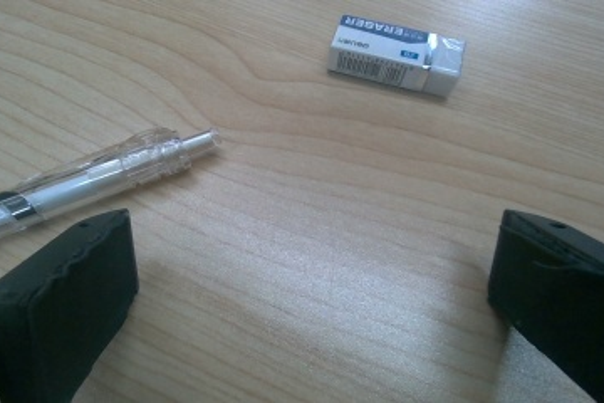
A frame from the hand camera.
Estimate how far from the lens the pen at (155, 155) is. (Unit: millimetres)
105 millimetres
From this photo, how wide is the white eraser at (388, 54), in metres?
0.020 metres
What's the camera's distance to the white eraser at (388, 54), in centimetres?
12.0 centimetres
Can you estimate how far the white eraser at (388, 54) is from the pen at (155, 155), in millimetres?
81 millimetres
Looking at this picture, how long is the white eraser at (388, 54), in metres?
0.043 metres
